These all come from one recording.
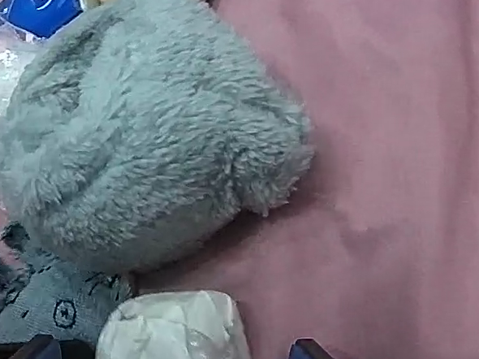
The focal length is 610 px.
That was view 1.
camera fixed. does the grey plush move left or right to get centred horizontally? right
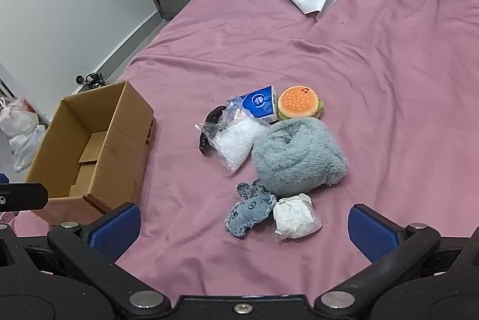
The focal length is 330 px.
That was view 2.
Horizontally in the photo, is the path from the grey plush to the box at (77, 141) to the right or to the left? left
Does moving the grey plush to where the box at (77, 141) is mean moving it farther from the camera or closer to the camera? farther
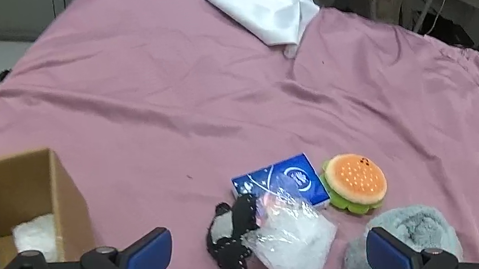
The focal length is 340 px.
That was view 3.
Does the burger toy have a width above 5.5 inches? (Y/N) N
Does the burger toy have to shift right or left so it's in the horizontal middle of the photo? left
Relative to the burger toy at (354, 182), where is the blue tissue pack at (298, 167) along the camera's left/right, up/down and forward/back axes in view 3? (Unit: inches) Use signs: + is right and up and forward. (-2.0, +0.5, +0.3)
